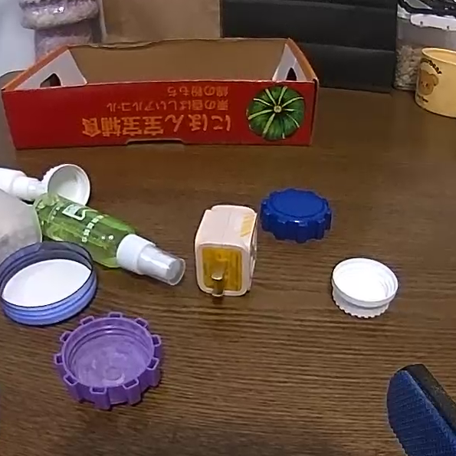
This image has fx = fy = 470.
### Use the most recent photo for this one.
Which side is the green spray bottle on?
left

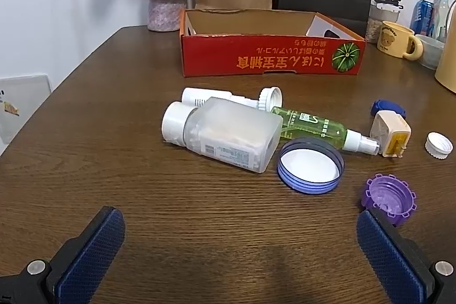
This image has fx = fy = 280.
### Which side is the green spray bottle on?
right

